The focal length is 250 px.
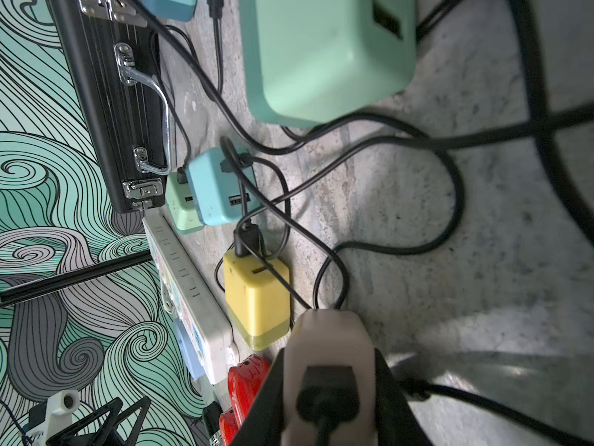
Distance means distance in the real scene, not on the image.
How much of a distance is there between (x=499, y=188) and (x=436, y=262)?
0.091 ft

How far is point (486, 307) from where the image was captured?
2.63 inches

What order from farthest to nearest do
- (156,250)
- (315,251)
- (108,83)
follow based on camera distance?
(156,250), (108,83), (315,251)

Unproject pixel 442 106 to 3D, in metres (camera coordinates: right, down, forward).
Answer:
(0.040, -0.030, 0.064)

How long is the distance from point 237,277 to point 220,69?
0.119 m

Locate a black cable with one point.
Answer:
[327,401]

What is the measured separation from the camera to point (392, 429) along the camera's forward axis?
60 mm

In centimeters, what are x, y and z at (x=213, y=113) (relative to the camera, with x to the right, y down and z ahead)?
(-6.0, -7.5, 19.0)

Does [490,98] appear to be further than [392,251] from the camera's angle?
No

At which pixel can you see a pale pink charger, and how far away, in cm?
(325, 340), 7.4 cm

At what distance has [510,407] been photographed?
6.2cm

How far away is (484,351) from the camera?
0.229 ft

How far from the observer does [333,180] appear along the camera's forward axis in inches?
4.11

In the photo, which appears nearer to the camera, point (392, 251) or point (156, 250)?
point (392, 251)

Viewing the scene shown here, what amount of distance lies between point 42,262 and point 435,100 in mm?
1006

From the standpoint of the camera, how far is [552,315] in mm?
55

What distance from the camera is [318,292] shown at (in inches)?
5.29

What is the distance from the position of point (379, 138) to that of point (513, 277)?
0.053 metres

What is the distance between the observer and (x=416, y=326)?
0.088m
